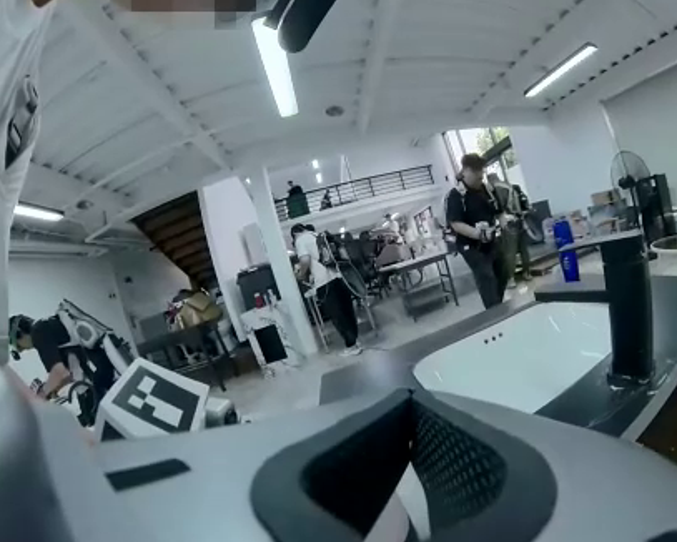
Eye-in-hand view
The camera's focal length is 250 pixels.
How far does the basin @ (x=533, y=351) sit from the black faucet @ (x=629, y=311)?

Just about 34 cm.

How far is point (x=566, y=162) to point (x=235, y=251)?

Looks like 605 cm.

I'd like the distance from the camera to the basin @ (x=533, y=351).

The camera is 43 cm from the basin @ (x=533, y=351).

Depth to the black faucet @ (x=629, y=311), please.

About 15 cm.

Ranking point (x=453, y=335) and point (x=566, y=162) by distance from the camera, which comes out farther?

I'd go with point (x=566, y=162).

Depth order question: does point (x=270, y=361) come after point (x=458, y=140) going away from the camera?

no

